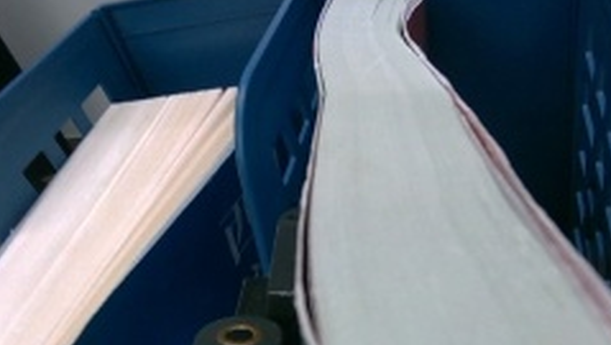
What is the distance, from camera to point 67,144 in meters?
0.200

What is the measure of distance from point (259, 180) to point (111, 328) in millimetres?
51

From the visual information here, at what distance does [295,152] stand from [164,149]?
0.044m

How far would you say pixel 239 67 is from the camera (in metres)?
0.212

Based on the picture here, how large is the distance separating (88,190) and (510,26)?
142 mm

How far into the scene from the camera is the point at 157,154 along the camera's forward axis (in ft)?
0.574

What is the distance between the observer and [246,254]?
0.190m

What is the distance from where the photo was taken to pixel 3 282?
14.6 cm

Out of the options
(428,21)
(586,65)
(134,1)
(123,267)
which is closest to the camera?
(123,267)

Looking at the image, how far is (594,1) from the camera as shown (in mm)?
140

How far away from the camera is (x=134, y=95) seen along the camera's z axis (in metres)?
0.225

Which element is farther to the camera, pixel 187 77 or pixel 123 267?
pixel 187 77

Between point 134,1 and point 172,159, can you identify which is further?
point 134,1

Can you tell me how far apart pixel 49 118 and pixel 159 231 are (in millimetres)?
68

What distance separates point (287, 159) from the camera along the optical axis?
15.5cm

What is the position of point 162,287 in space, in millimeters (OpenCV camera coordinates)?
(-39, 31, 149)

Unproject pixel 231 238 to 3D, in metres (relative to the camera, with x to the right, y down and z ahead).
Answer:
(-0.024, 0.022, 0.178)

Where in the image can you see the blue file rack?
(602, 70)
